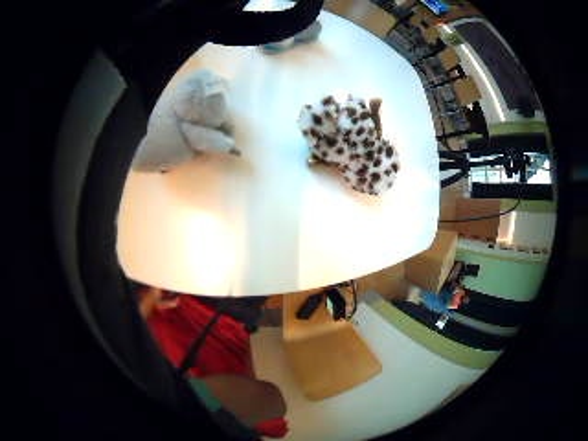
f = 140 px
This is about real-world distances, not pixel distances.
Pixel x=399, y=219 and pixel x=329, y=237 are 0.179 m apart.
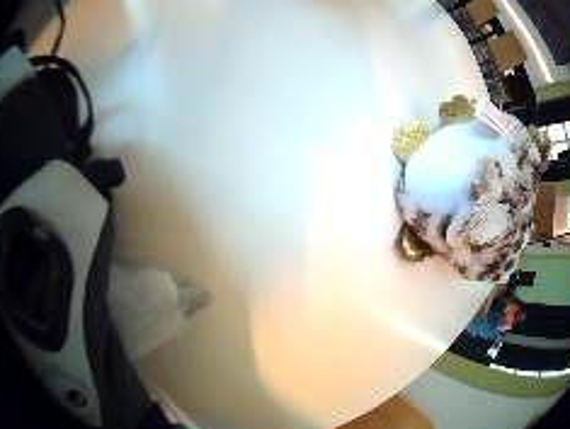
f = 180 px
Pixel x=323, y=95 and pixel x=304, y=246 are 0.081 m apart.
